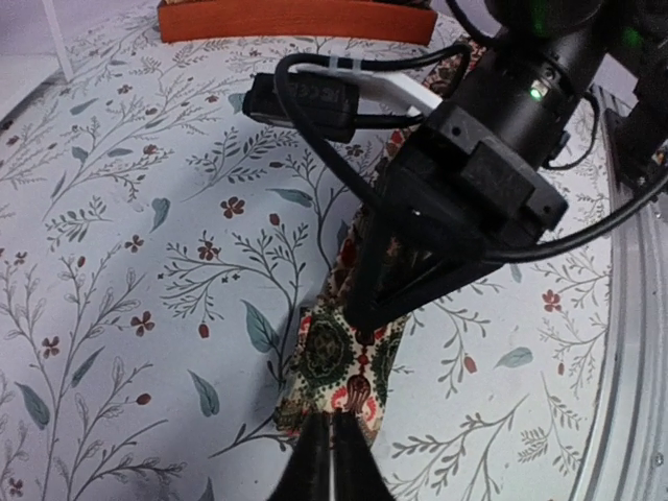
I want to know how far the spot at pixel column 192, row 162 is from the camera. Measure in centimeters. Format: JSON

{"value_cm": 24.3}

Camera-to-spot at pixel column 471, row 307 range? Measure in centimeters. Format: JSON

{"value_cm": 20.6}

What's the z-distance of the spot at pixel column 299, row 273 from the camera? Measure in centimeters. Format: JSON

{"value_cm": 20.4}

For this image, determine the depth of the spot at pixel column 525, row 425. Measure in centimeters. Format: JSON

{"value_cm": 16.6}

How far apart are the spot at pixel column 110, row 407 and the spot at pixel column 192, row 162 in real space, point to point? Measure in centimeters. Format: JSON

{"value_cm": 17.4}

